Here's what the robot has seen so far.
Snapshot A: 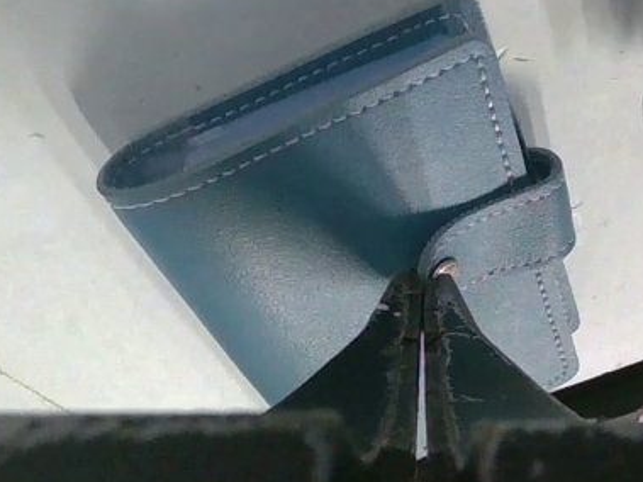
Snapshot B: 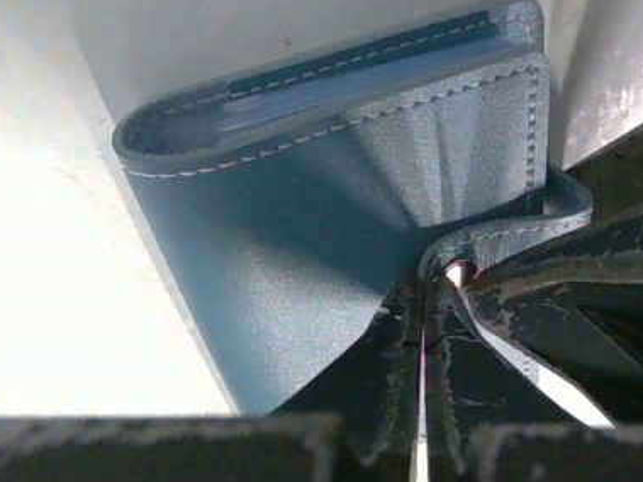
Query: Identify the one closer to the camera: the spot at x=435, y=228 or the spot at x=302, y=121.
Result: the spot at x=302, y=121
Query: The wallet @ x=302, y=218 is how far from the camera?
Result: 13.5 cm
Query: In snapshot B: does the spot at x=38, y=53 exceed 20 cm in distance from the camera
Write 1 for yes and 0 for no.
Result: 0
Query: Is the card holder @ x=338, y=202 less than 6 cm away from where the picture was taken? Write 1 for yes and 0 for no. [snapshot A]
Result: 0
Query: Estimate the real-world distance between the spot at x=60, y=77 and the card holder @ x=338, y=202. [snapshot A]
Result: 5.3 cm
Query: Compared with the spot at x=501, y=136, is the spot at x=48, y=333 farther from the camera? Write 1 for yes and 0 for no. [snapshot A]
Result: 1
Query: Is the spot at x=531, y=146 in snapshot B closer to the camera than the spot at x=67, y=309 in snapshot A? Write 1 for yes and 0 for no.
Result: 1
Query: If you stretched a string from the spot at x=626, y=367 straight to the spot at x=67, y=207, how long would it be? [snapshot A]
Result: 16.2 cm
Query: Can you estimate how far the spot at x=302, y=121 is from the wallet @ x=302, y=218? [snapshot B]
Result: 2.0 cm
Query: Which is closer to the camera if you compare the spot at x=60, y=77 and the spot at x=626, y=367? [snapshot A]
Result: the spot at x=60, y=77
